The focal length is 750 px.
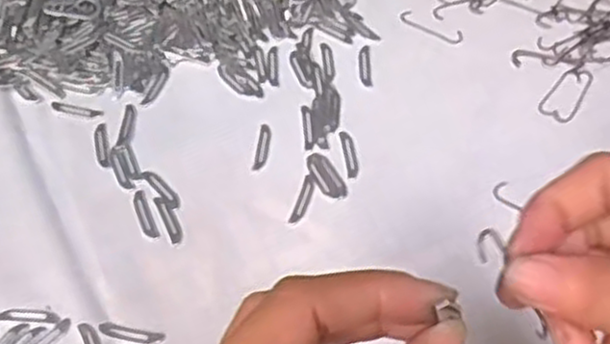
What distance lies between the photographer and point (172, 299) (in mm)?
405

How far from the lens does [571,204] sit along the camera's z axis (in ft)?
0.741

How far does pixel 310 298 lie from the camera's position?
18.7 centimetres

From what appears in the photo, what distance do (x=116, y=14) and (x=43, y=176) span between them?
11.9cm

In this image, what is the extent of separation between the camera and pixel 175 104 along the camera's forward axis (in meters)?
0.466

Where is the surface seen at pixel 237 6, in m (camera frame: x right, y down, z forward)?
(-0.044, -0.109, 0.488)

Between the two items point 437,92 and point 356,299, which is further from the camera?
point 437,92

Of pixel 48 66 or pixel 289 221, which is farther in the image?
pixel 48 66

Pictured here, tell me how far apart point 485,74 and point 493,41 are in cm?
2.7

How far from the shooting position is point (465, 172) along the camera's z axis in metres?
0.432

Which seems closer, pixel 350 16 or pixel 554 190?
pixel 554 190

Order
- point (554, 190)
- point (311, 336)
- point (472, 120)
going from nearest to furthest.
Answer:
point (311, 336)
point (554, 190)
point (472, 120)

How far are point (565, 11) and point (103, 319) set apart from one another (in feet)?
1.127

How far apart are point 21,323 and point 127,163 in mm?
108

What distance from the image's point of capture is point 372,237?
0.415 m

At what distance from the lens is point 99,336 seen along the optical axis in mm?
394

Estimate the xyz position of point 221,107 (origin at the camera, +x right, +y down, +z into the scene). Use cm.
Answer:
(-5.2, -4.0, 46.3)

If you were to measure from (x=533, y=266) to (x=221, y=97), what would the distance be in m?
0.281

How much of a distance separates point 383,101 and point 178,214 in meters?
0.142

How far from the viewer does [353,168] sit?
17.26 inches

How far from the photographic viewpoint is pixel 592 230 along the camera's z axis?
0.240m

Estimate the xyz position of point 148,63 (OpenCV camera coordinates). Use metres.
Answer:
(-0.101, -0.070, 0.480)

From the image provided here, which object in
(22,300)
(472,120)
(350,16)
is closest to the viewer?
(22,300)
